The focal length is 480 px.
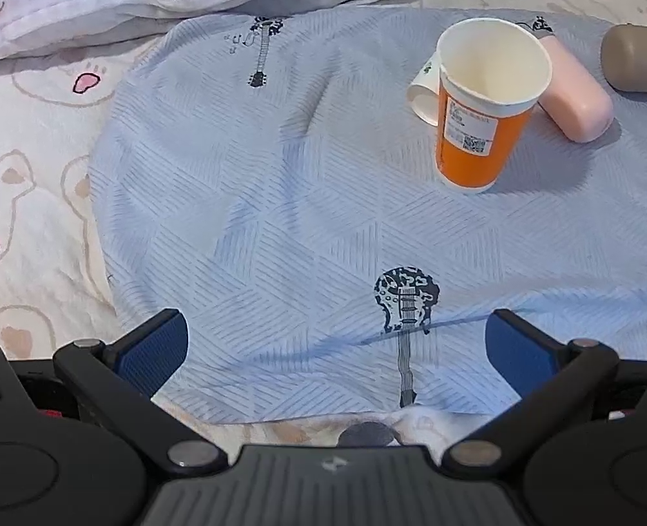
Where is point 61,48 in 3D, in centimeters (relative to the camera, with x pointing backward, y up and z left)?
(-52.0, 27.2, 35.0)

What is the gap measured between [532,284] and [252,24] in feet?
1.360

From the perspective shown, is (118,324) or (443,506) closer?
(443,506)

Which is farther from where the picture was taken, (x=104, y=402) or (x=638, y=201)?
(x=638, y=201)

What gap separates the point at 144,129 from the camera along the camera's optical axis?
44.9cm

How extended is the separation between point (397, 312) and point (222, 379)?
0.139 meters

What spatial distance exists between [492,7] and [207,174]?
1.359 feet

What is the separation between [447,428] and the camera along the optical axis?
324 millimetres

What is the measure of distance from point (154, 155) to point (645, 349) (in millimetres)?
478

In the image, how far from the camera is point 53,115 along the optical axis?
483 mm

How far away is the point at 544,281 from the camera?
35.7 cm

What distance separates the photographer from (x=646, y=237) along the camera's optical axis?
1.203 ft

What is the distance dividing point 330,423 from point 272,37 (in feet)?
1.313

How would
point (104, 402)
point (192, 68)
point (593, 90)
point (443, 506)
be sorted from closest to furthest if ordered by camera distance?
point (443, 506), point (104, 402), point (593, 90), point (192, 68)

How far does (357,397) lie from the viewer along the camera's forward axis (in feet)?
1.109

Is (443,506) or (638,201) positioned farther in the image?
(638,201)

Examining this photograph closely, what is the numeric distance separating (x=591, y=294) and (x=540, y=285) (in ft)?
0.151

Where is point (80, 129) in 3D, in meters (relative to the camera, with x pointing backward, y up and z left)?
(-0.473, 0.141, 0.274)

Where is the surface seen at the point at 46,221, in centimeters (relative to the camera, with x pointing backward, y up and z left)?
(-43.1, 3.5, 28.2)

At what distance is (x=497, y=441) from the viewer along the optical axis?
0.066 metres

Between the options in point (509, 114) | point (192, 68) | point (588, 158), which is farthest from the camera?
point (192, 68)

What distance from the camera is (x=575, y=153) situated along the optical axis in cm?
40.3

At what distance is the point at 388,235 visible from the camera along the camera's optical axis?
0.386 m
